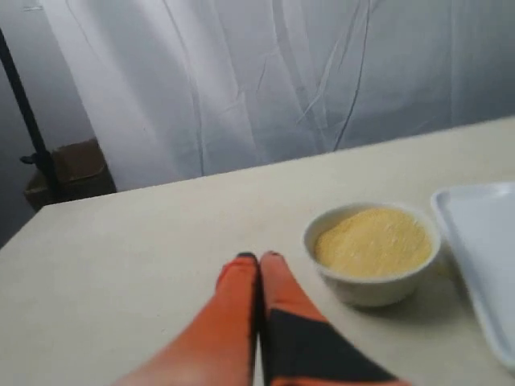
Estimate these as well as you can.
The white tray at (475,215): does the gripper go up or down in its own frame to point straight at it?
Down.

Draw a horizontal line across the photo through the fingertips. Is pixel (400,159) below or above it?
Above.

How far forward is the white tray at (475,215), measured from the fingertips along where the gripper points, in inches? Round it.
12 inches.

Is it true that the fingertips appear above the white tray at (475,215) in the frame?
Nope.

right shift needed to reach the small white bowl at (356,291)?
Yep.

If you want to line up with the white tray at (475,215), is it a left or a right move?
Right.

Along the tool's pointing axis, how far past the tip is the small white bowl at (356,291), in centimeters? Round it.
19 centimeters.

